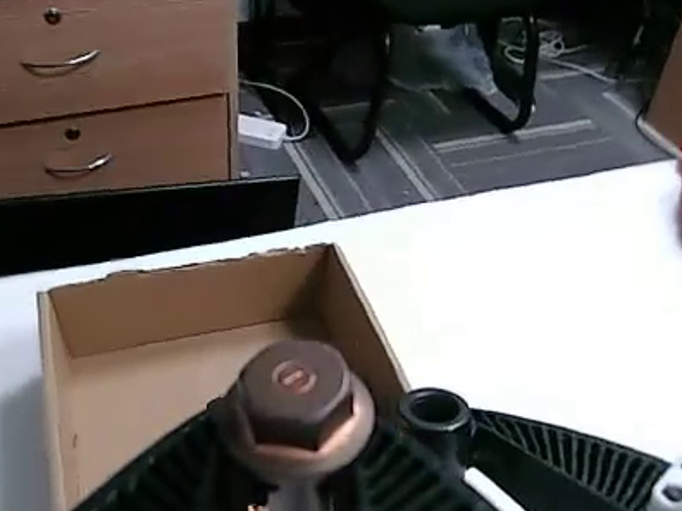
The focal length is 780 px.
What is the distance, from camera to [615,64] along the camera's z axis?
7.714ft

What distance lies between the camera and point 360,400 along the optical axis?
11.8 centimetres

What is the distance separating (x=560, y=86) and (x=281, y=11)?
809 millimetres

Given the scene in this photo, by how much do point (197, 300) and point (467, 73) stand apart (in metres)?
1.942

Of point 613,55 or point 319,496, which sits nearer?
point 319,496

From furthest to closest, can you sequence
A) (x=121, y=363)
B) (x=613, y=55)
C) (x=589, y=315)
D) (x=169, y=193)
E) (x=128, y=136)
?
(x=613, y=55) > (x=128, y=136) > (x=169, y=193) > (x=589, y=315) > (x=121, y=363)

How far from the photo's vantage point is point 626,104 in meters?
2.175

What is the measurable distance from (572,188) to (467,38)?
1.935m

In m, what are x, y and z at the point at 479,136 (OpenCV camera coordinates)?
(0.347, -0.297, 1.964)

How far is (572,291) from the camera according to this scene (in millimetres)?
481

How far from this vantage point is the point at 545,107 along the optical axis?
2113mm

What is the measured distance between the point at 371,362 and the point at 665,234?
26.4cm

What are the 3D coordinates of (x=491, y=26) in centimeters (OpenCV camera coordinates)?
(43.2, -65.6, 226.7)

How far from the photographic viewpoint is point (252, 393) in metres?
0.112

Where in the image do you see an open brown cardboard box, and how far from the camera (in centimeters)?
[76,372], 40.2 centimeters

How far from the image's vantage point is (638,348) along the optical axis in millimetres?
448

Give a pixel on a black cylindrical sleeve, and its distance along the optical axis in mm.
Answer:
[433,412], 197 mm

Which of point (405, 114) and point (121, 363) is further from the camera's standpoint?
point (405, 114)

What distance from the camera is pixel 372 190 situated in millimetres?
1752
